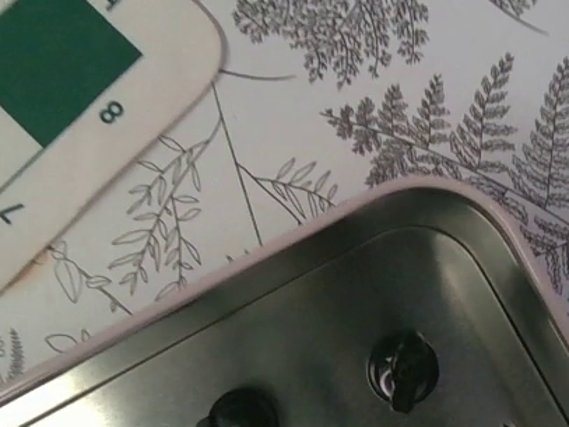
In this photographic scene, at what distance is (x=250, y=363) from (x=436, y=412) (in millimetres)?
49

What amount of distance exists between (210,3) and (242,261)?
7.4 cm

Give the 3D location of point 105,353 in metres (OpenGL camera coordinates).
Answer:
(-0.045, -0.036, -0.161)

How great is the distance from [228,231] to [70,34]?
0.071 meters

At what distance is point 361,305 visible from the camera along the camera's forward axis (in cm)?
15.2

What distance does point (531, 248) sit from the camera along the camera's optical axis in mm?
153

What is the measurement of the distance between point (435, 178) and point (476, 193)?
0.45 inches

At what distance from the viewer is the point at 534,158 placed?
6.19 inches

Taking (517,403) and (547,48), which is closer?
(517,403)

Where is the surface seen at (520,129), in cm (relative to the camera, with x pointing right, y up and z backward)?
(6.5, 2.3, -15.9)

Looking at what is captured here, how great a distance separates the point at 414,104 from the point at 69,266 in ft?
0.337

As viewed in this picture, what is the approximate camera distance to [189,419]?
0.154 m

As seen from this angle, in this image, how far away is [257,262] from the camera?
15.9 centimetres

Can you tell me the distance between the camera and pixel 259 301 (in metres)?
0.156

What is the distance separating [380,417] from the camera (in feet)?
0.481

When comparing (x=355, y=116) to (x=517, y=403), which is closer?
(x=517, y=403)

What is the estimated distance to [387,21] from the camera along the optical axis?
0.561ft

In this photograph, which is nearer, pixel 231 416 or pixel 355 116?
pixel 231 416

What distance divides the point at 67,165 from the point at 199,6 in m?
0.057

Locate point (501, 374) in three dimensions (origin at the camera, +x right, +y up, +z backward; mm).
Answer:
(55, -41, -144)

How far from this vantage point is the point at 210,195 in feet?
0.556
